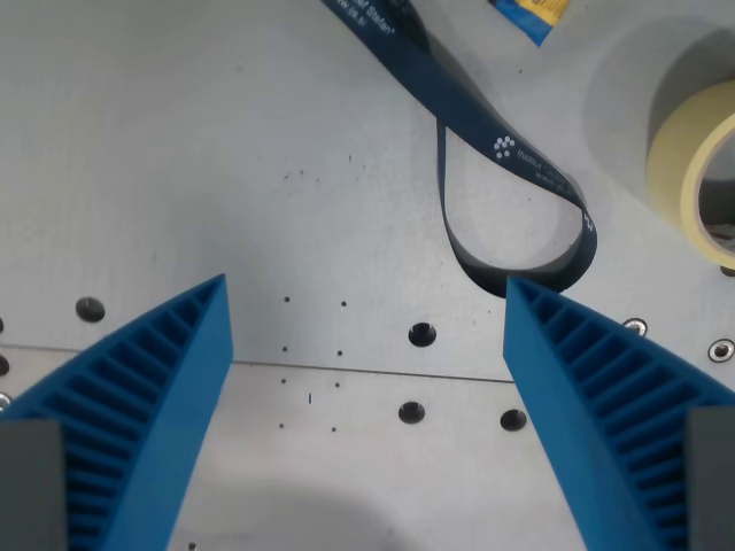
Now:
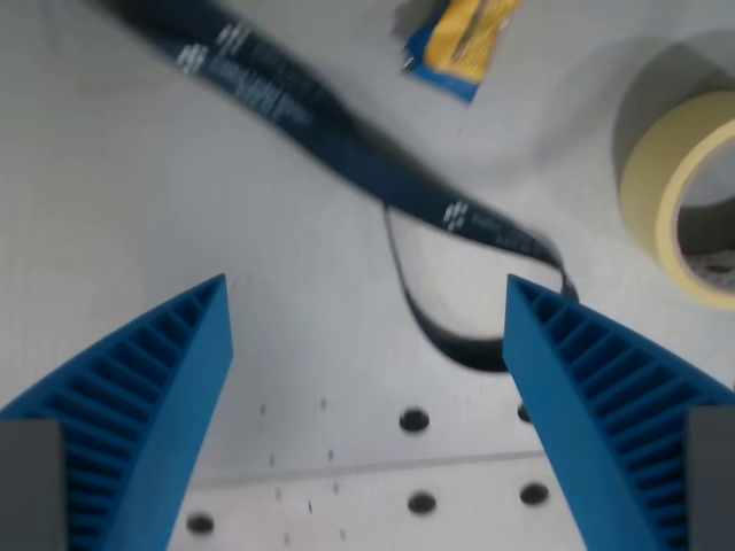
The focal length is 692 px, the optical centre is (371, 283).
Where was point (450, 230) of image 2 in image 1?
[497, 160]
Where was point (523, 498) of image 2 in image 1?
[502, 423]
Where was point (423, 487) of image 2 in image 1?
[416, 399]
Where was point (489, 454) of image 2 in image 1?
[482, 377]
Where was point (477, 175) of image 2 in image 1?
[529, 114]
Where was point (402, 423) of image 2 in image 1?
[410, 336]
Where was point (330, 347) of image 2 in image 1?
[361, 251]
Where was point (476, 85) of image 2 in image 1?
[548, 28]
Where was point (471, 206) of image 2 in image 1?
[517, 142]
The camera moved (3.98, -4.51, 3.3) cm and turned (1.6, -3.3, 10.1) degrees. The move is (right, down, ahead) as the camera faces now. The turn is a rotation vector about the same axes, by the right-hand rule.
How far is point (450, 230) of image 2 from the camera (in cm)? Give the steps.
In image 1: (497, 160)
Lens distortion: small
Corrected for the turn = (497, 160) rotated by (-1.6, 3.3, -10.1) degrees = (516, 155)
Disparity in y = 155 − 230 = -75 px
Pixels from centre = 155 − 283 = -128 px
Depth = (focal length × move down − pixels from centre × move ahead) ÷ disparity = (692 × (-4.51) − (-128) × 3.3) ÷ (-75) = (-3120.92 − (-422.4)) ÷ (-75) = -2698.52 ÷ (-75) = 36.0 cm
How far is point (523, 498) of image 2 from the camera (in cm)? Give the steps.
In image 1: (502, 423)
Lens distortion: small
Corrected for the turn = (502, 423) rotated by (-1.6, 3.3, -10.1) degrees = (569, 416)
Disparity in y = 416 − 498 = -82 px
Pixels from centre = 416 − 283 = 133 px
Depth = (focal length × move down − pixels from centre × move ahead) ÷ disparity = (692 × (-4.51) − 133 × 3.3) ÷ (-82) = (-3120.92 − 438.9) ÷ (-82) = -3559.82 ÷ (-82) = 43.4 cm
